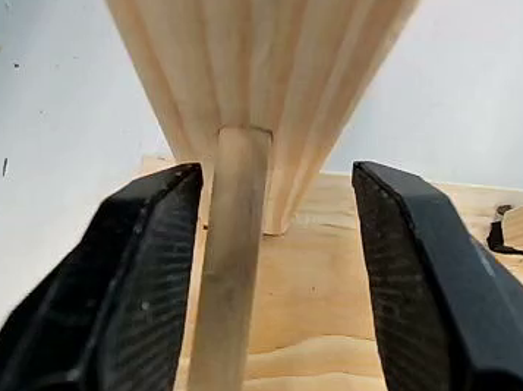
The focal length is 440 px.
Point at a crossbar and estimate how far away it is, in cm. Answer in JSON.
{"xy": [233, 295], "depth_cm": 9.2}
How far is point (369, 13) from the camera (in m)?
0.069
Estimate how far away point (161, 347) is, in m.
0.072
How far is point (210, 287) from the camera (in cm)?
9.2
